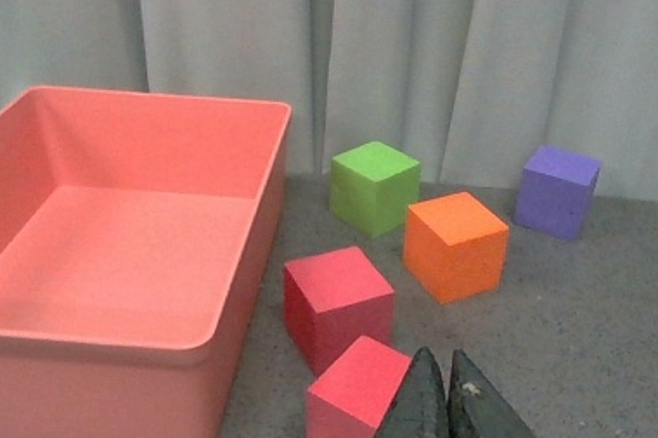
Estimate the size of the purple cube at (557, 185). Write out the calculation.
True size ≈ 7.9 cm
Endpoints: (544, 231), (567, 151)
Apparent size = √((567 − 544)² + (231 − 151)²) = 83 px
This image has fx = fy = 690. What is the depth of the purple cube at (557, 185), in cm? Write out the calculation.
Depth = focal length × true size / apparent size = 690 × 7.9 / 83 = 65.7 cm
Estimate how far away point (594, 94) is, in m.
0.683
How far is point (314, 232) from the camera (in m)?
0.646
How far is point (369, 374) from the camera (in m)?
0.409
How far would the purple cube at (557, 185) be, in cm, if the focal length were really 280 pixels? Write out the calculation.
Depth = focal length × true size / apparent size = 280 × 7.9 / 83 = 26.7 cm
